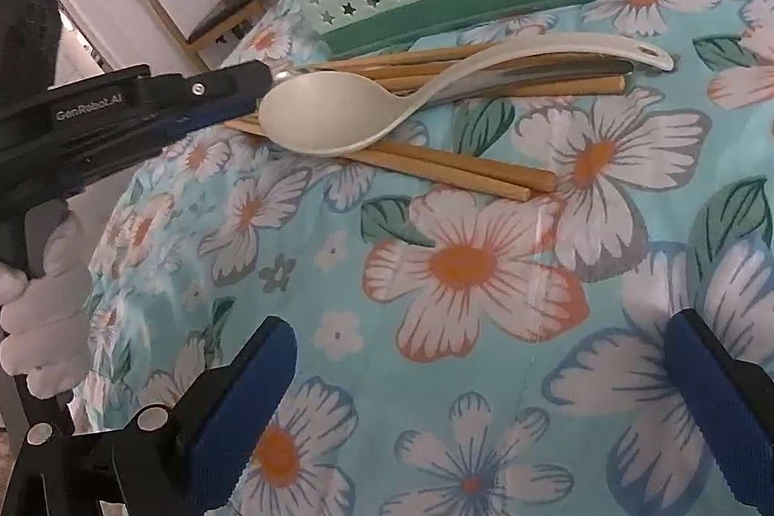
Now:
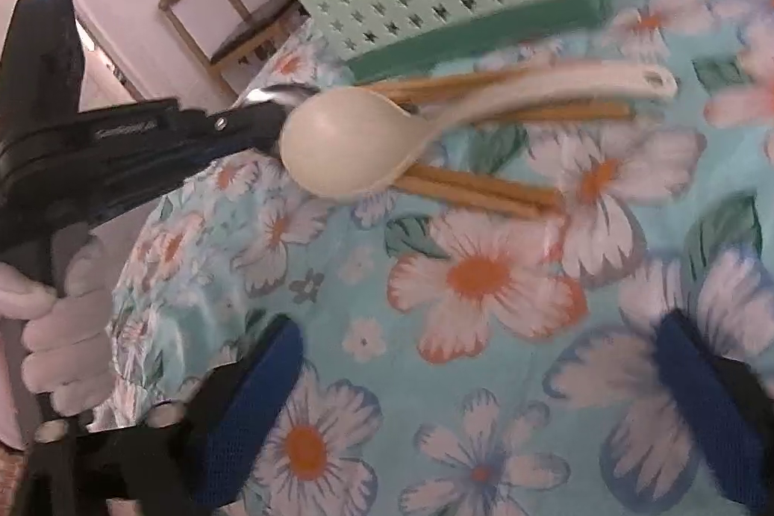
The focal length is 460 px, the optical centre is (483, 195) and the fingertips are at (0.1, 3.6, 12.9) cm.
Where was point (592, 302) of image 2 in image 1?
[591, 297]
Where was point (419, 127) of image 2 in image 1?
[399, 102]
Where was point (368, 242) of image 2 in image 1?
[342, 226]
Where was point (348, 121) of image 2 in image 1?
[323, 96]
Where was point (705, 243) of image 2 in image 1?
[712, 235]
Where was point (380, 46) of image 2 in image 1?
[358, 19]
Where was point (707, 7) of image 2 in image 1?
out of view
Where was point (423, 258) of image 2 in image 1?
[402, 245]
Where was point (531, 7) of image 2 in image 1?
out of view
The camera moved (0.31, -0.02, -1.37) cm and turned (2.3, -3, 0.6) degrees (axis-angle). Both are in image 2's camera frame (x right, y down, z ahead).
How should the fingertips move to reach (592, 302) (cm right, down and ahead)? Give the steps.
Match in image 1: (591, 297)
Lens distortion: small
Corrected for the turn = (591, 297) rotated by (-2.3, 3, -0.6) degrees = (619, 317)
Parallax in x = 619 - 592 = 27 px
Pixels from centre = 619 - 483 = 136 px
Depth = (focal length · move right - pixels from centre · move ahead) / parallax = (460 · 0.31 - 136 · (-1.37)) / 27 = (142.6 - (-186.32)) / 27 = 328.92 / 27 = 12.2 cm
Right of the camera = (x - centre x) · depth / focal length = (592 - 483) · 12.2 / 460 = 2.9 cm
Down from the camera = (y - centre y) · depth / focal length = (302 - 195) · 12.2 / 460 = 2.8 cm
From the fingertips = (right, down, depth) - fingertips = (2.9, 2.8, 12.2) - (0.1, 3.6, 12.9) = (2.8, -0.8, -0.7) cm
Would the fingertips close on that exact spot? maybe
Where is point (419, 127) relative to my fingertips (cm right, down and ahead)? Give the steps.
Match in image 1: (399, 102)
Lens distortion: small
Corrected for the turn = (399, 102) rotated by (-2.3, 3, -0.6) degrees = (423, 122)
Parallax in y = 122 - 127 = -5 px, too small to triangulate
Depth ≈ 20.3 cm
Right of the camera = (x - centre x) · depth / focal length = (419 - 483) · 20.3 / 460 = -2.8 cm
Down from the camera = (y - centre y) · depth / focal length = (127 - 195) · 20.3 / 460 = -3.0 cm
From the fingertips = (right, down, depth) - fingertips = (-2.8, -3.0, 20.3) - (0.1, 3.6, 12.9) = (-2.9, -6.6, 7.4) cm
Would the fingertips close on that exact spot? no
